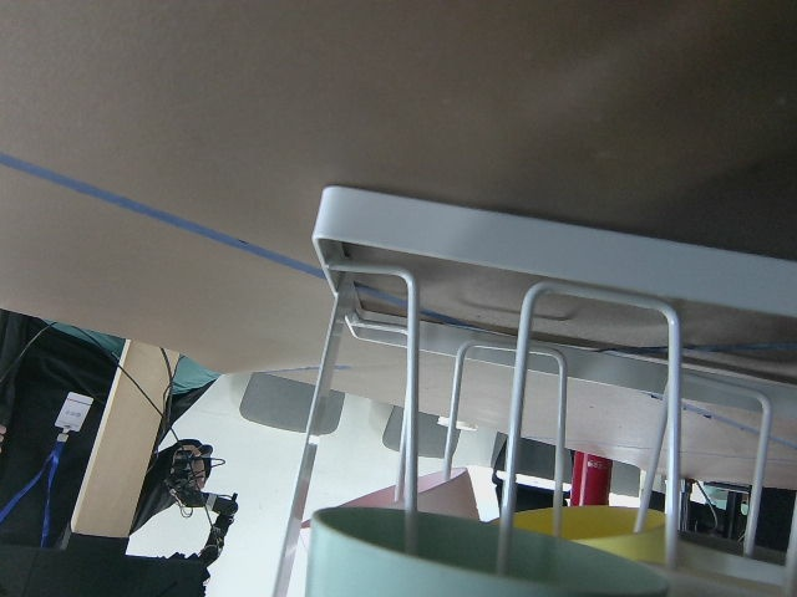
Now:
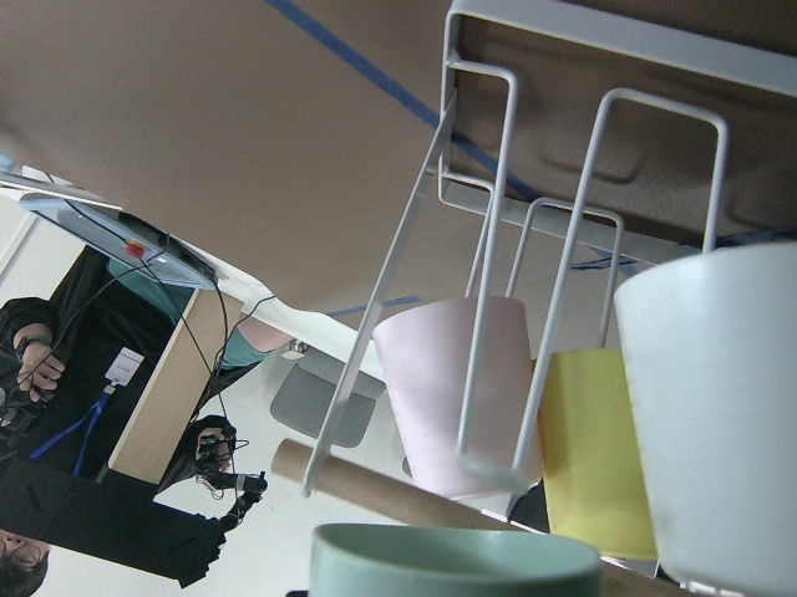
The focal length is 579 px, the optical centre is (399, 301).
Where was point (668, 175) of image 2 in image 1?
[609, 319]
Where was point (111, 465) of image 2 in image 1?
[74, 528]
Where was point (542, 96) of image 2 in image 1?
[447, 267]
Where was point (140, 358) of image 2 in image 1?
[88, 400]
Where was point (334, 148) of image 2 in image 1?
[220, 286]
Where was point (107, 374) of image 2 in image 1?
[57, 423]
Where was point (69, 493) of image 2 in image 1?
[34, 567]
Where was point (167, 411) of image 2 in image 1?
[124, 461]
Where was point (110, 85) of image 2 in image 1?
out of view
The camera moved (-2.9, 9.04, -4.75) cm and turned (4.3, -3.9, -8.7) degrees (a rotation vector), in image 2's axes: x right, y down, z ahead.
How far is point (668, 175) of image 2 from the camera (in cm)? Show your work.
In image 1: (609, 319)
Lens distortion: small
Without the rotation = (609, 319) rotated by (-4.3, 3.9, 8.7) degrees = (648, 399)
Disparity in y = 399 - 175 = 224 px
Pixels from centre = 399 - 301 = 98 px
Depth = (focal length * move down - pixels from centre * move ahead) / disparity = (579 * 9.04 - 98 * (-4.75)) / 224 = (5234.16 - (-465.5)) / 224 = 5699.66 / 224 = 25.4 cm
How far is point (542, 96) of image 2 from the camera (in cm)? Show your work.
In image 1: (447, 267)
Lens distortion: small
Without the rotation = (447, 267) rotated by (-4.3, 3.9, 8.7) degrees = (488, 321)
Disparity in y = 321 - 96 = 225 px
Pixels from centre = 321 - 301 = 20 px
Depth = (focal length * move down - pixels from centre * move ahead) / disparity = (579 * 9.04 - 20 * (-4.75)) / 225 = (5234.16 - (-95)) / 225 = 5329.16 / 225 = 23.7 cm
